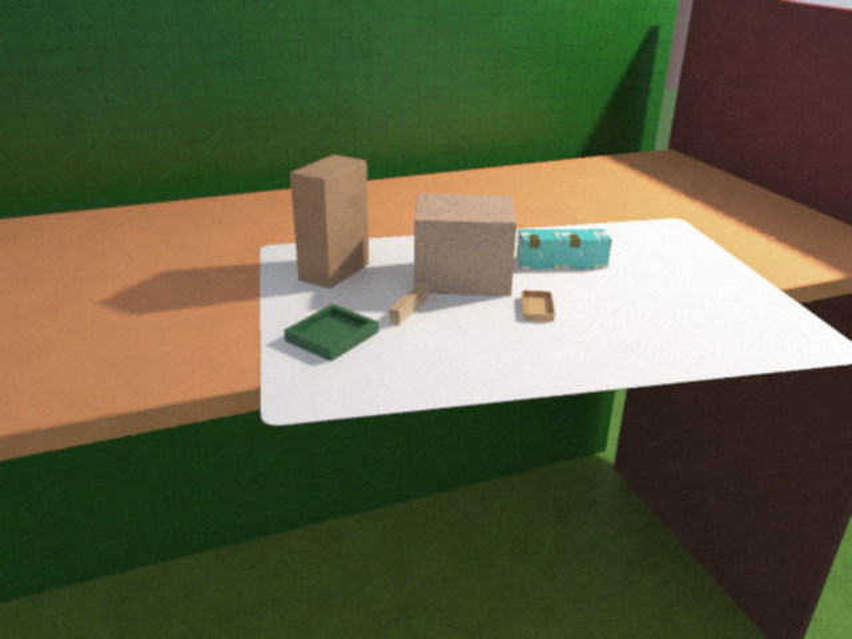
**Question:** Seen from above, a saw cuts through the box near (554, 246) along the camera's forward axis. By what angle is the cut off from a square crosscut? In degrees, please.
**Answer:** 3

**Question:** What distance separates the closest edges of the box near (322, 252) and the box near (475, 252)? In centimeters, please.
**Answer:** 6.6

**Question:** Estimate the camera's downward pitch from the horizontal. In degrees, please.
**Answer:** 29

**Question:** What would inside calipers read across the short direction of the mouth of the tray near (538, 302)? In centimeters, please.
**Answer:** 3.5

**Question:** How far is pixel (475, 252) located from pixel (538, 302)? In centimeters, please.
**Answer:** 10.0

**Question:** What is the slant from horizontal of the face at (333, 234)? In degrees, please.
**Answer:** 89

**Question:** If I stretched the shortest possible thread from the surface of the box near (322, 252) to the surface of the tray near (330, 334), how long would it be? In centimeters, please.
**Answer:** 6.8

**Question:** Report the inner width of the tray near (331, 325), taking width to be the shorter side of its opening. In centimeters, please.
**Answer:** 5.7

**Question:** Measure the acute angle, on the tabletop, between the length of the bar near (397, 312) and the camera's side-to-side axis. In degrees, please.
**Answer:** 64

